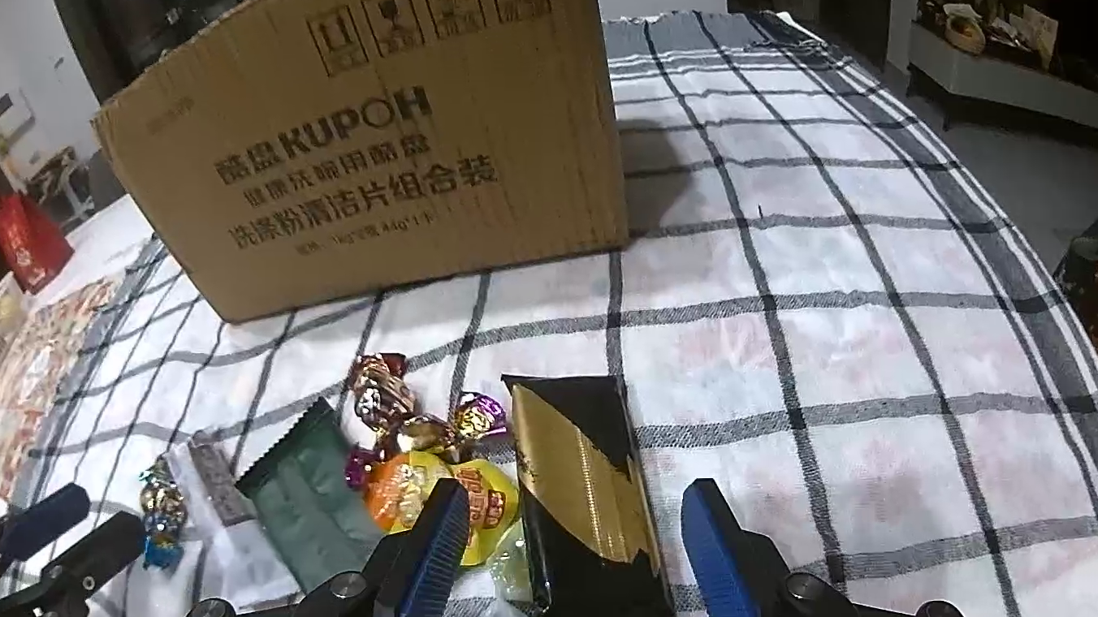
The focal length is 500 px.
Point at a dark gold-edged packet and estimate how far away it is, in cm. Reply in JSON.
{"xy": [601, 591], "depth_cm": 11.9}
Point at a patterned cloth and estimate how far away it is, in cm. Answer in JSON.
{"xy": [832, 331], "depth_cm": 17.2}
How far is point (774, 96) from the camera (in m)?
0.301
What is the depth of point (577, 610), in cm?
11.6
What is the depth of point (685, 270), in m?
0.205
